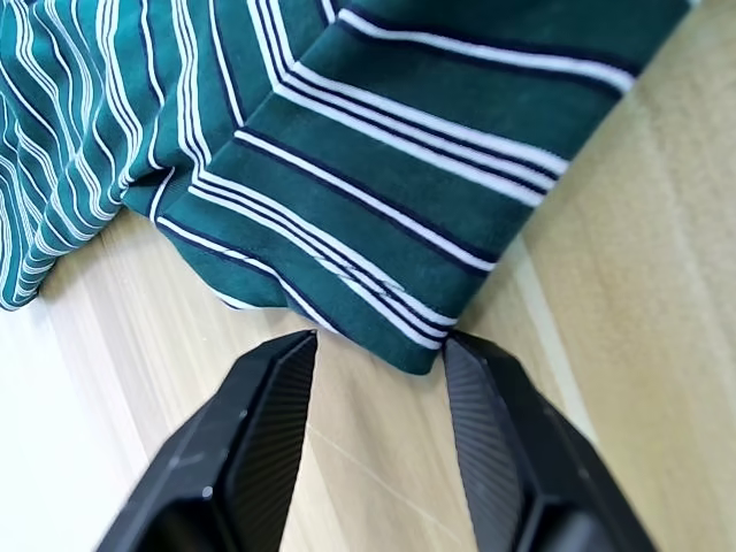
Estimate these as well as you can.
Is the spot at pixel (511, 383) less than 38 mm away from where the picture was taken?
No
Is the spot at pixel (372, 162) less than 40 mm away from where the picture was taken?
No
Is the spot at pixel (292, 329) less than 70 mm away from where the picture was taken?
No
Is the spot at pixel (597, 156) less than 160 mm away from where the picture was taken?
Yes
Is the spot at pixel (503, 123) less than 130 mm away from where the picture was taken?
Yes
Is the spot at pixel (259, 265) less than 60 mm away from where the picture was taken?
No
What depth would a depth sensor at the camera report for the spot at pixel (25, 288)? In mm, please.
238 mm
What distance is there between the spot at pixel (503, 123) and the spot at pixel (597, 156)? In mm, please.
21 mm
